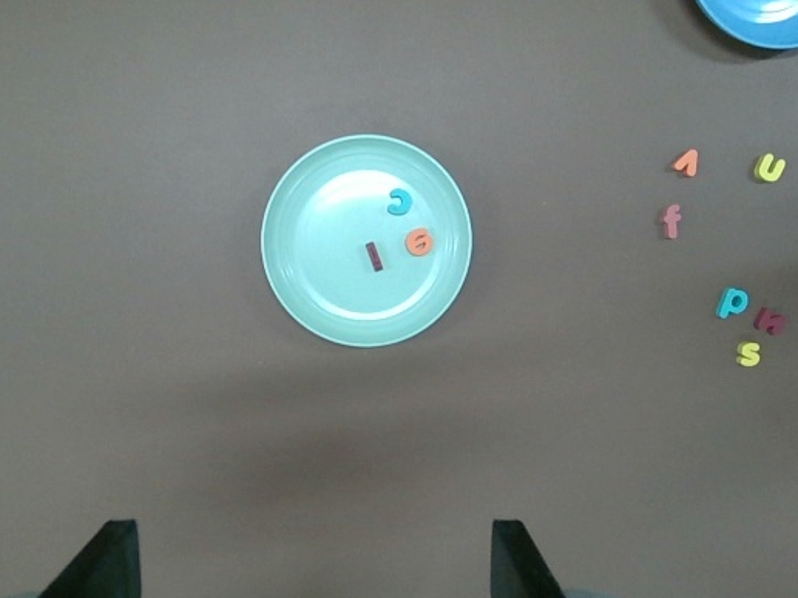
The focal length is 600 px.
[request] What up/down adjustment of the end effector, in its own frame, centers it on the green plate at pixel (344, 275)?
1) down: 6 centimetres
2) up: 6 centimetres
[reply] 2) up: 6 centimetres
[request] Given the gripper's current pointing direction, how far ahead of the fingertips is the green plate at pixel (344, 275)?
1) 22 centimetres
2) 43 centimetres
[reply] 2) 43 centimetres
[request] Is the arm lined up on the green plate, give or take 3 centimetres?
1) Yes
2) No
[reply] 2) No
